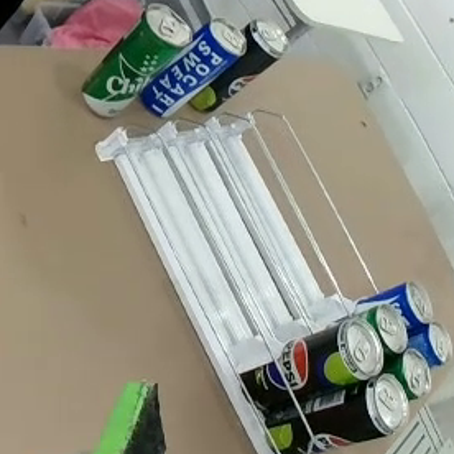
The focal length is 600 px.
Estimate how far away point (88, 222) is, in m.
0.545
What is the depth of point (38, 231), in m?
0.504
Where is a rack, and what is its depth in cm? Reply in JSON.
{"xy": [249, 288], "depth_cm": 64.8}
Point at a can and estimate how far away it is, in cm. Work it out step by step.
Pixel: (160, 33)
Endpoints: (116, 44), (149, 77)
Apparent size = √((149 - 116)² + (77 - 44)²) = 47 px
True size ≈ 4.6 cm
Distance from the camera = focal length × true size / apparent size = 600 × 4.6 / 47 = 58.7 cm
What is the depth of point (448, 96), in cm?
192.2
